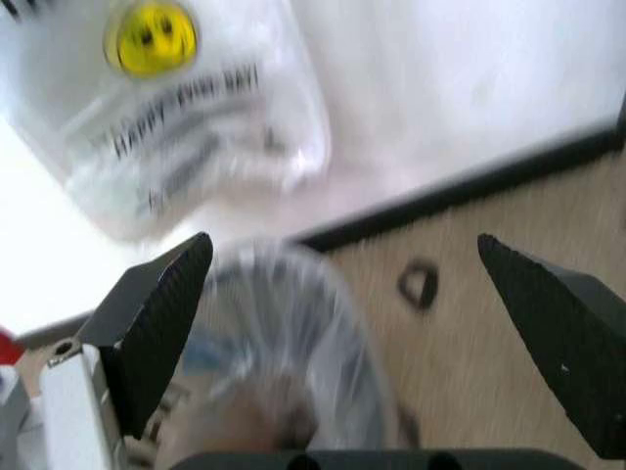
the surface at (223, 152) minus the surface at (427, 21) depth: 0.074 meters.
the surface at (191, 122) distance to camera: 0.411 meters.
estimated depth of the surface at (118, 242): 0.433 meters.
